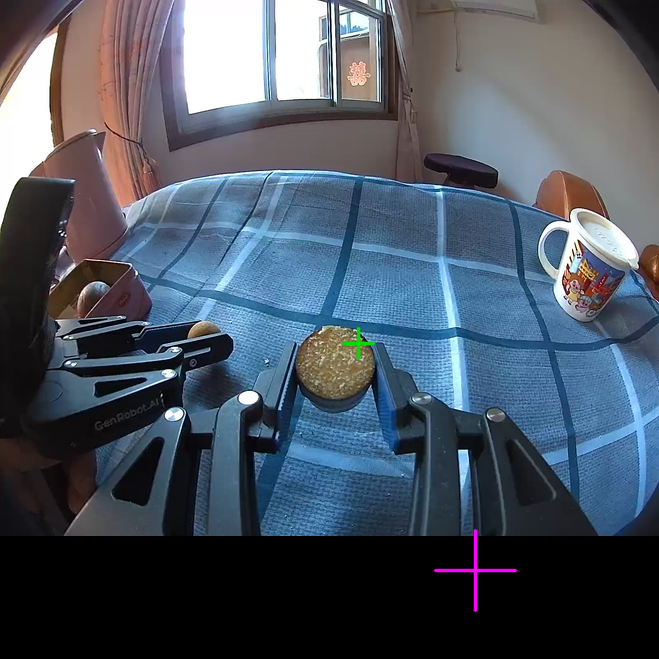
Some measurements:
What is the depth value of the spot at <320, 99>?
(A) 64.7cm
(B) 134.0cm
B
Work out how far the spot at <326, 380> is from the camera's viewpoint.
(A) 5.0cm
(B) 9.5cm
B
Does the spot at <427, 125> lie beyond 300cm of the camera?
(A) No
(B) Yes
A
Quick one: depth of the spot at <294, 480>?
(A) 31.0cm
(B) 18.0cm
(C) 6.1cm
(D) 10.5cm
D
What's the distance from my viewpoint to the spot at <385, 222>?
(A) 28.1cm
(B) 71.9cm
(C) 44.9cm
A
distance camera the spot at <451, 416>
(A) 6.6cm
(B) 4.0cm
A
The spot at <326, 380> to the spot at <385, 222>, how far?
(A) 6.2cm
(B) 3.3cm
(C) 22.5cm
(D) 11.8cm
C
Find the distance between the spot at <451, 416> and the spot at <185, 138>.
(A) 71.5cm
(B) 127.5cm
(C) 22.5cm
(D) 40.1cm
B
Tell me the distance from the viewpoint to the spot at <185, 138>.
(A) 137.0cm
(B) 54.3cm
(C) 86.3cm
C
